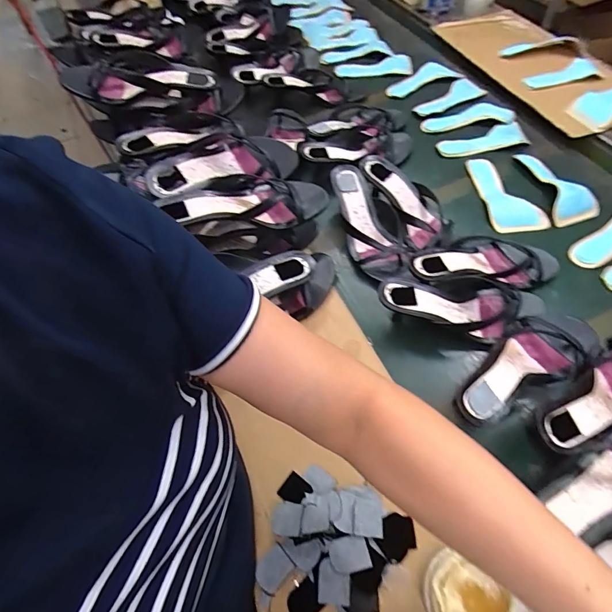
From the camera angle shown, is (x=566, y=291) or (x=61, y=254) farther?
(x=566, y=291)

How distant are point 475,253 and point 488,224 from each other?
3.98 inches

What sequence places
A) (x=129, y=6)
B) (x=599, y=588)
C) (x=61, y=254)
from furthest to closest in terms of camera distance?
(x=129, y=6) → (x=599, y=588) → (x=61, y=254)

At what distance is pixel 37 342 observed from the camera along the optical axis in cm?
17.2

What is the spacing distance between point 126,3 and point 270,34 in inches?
14.60

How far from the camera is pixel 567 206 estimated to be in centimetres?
66.1

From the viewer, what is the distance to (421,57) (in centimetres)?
97.2

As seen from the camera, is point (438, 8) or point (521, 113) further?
point (438, 8)

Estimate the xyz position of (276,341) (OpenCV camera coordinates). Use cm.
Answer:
(-1.9, 2.4, 25.4)

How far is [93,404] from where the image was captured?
0.186m

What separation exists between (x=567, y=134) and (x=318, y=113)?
52.6 centimetres

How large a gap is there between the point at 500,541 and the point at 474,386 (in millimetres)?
243

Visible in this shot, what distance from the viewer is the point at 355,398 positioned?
0.274 m

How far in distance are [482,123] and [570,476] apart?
28.20 inches

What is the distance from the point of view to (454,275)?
1.775ft

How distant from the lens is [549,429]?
0.427 meters

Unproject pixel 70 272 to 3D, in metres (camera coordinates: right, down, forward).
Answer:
(-0.112, -0.016, 0.181)

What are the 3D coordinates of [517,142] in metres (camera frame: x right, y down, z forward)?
(0.435, -0.335, 0.780)

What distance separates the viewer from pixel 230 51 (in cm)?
97.1

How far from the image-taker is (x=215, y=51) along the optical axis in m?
0.958

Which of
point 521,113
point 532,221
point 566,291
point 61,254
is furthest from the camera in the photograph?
point 521,113

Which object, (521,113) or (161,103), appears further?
(521,113)

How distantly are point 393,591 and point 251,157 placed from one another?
61.2 centimetres
